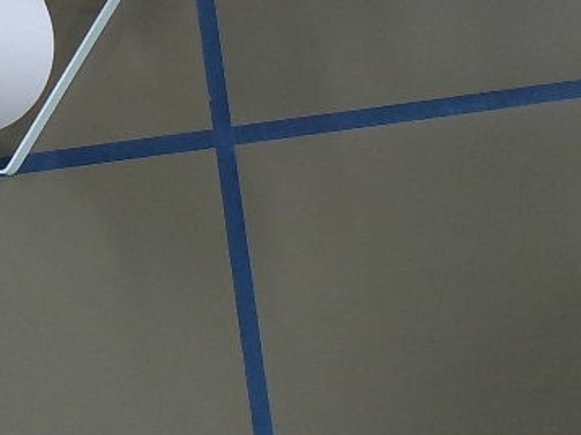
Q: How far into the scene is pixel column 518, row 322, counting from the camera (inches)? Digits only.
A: 15.8
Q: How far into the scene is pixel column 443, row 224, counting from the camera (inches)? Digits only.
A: 15.7
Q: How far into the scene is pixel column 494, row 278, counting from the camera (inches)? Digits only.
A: 15.7
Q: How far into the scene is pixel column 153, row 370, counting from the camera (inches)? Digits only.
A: 15.4
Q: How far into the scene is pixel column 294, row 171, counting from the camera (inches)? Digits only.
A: 15.5
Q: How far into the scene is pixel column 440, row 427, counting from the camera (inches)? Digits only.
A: 15.7
